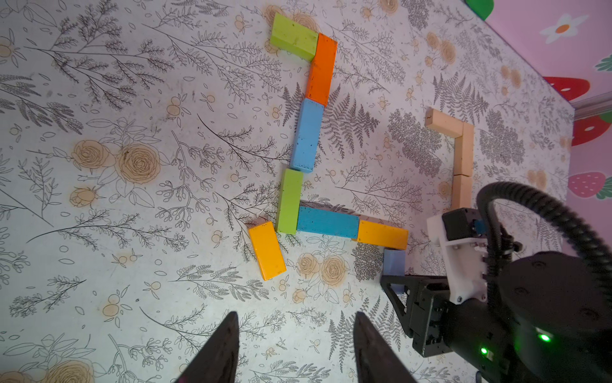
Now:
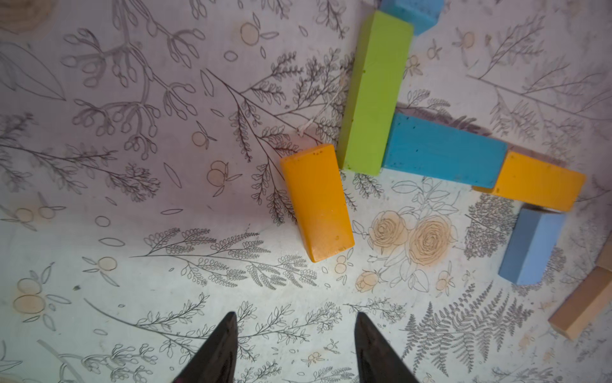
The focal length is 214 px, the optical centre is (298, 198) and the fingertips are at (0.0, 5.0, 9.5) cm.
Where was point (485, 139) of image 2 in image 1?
[348, 216]
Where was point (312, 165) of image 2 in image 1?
[262, 230]
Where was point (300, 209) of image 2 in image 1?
[258, 253]
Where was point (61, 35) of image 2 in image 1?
[158, 183]
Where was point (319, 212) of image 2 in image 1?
[266, 253]
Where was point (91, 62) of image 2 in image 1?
[167, 192]
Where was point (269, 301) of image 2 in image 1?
[241, 309]
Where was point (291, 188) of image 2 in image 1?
[253, 242]
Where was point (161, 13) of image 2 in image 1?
[199, 173]
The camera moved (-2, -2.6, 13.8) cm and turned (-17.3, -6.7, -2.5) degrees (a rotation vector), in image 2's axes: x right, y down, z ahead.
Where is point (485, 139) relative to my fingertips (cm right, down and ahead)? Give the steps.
Same point in image 1: (348, 216)
Lens distortion: small
Corrected for the turn = (348, 216) rotated by (17.3, 6.7, 2.5) degrees = (377, 153)
Disparity in x = 377 - 485 = -108 px
Pixels from centre = 377 - 298 = 79 px
Depth = (focal length · move right - pixels from centre · move ahead) / disparity = (214 · (-2) - 79 · 13.8) / (-108) = (-428 - 1090.2) / (-108) = -1518.2 / (-108) = 14.1 cm
Right of the camera ≈ 12.4 cm
Down from the camera ≈ -3.6 cm
Offset = (right, down, depth) - fingertips = (12.4, -3.6, 14.1) - (0.0, 5.0, 9.5) = (12.4, -8.6, 4.6) cm
Would the fingertips close on that exact spot? no
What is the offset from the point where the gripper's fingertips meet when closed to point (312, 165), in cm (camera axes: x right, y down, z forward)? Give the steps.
Same point in image 1: (262, 230)
Lens distortion: small
Corrected for the turn = (262, 230) rotated by (17.3, 6.7, 2.5) degrees = (288, 164)
Disparity in x = 288 - 312 = -24 px
Pixels from centre = 288 - 298 = -10 px
Depth = (focal length · move right - pixels from centre · move ahead) / disparity = (214 · (-2) - (-10) · 13.8) / (-24) = (-428 - (-138)) / (-24) = -290 / (-24) = 12.1 cm
Right of the camera = (x - centre x) · depth / focal length = (312 - 298) · 12.1 / 214 = 0.8 cm
Down from the camera = (y - centre y) · depth / focal length = (165 - 198) · 12.1 / 214 = -1.9 cm
Offset = (right, down, depth) - fingertips = (0.8, -1.9, 12.1) - (0.0, 5.0, 9.5) = (0.8, -6.9, 2.6) cm
Would the fingertips close on that exact spot? no
